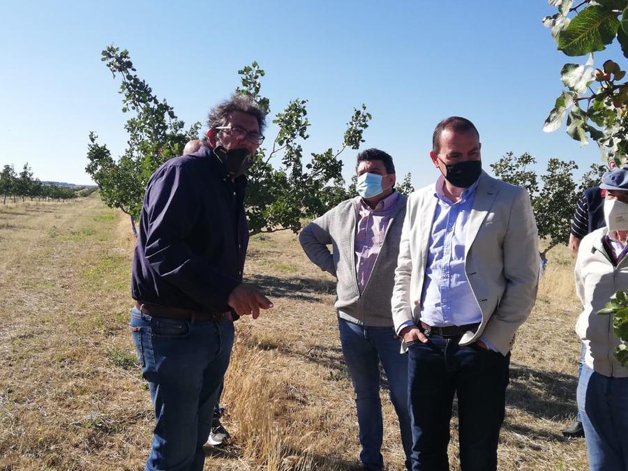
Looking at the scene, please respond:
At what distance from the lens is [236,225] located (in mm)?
2471

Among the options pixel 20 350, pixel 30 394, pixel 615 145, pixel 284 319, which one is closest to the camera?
pixel 615 145

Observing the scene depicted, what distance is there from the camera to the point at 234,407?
396 cm

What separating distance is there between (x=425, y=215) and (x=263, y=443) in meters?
1.98

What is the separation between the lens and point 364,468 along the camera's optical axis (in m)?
3.34

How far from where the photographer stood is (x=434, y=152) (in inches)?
99.6

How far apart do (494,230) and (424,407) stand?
96 centimetres

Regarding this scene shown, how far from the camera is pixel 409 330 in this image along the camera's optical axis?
2493 millimetres

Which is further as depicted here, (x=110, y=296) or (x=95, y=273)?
(x=95, y=273)

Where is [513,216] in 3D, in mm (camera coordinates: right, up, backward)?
(966, 91, -2270)

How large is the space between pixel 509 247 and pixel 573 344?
20.2ft

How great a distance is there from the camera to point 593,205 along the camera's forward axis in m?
3.64

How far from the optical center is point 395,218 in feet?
10.6

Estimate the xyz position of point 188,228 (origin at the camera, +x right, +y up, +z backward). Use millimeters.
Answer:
(-556, 31, -2133)

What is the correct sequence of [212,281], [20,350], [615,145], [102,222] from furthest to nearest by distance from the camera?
1. [102,222]
2. [20,350]
3. [212,281]
4. [615,145]

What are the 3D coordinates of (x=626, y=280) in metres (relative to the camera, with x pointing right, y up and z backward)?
(1.45, -0.21, -2.16)

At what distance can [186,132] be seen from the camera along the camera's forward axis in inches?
299

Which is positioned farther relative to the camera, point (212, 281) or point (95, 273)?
point (95, 273)

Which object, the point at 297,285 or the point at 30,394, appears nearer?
the point at 30,394

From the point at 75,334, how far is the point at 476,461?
607 centimetres

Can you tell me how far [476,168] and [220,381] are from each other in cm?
173

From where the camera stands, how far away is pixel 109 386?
189 inches

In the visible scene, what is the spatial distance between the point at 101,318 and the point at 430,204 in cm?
649
